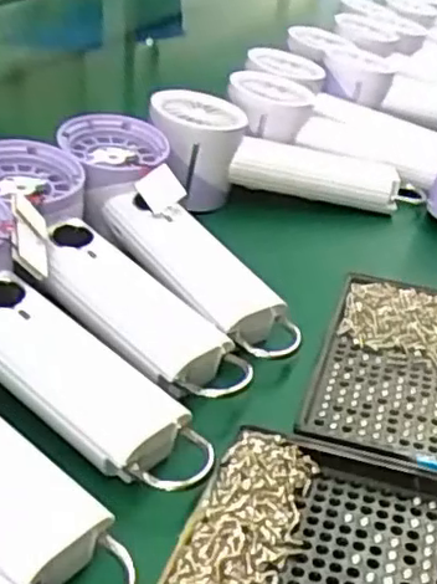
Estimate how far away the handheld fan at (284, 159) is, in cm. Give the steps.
Opposite edges: (150, 97), (423, 200)
Physical span: about 19.6 cm
Span in the image = sqrt((423 - 150)^2 + (200 - 97)^2) = 292 px
Focal length: about 790 px
Depth = focal length * physical span / span in the image = 790 * 19.6 / 292 = 53.0 cm
